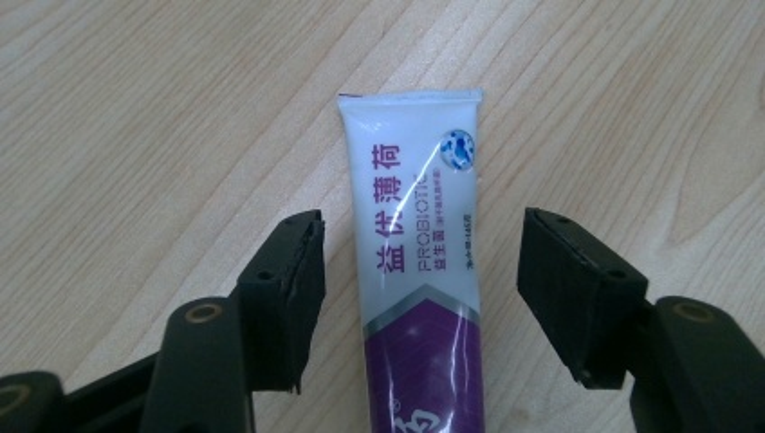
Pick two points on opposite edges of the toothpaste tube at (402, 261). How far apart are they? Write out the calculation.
Real size ≈ 3.3 cm
Edges: (358, 262), (471, 261)
Apparent size = √((471 - 358)² + (262 - 261)²) = 113 px
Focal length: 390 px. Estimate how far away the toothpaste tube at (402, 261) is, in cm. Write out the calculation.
Distance = focal length × real size / apparent size = 390 × 3.3 / 113 = 11.4 cm
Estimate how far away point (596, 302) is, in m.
0.07
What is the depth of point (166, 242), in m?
0.13
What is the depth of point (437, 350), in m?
0.11
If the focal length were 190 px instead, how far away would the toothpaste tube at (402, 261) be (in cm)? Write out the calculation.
Distance = focal length × real size / apparent size = 190 × 3.3 / 113 = 5.5 cm
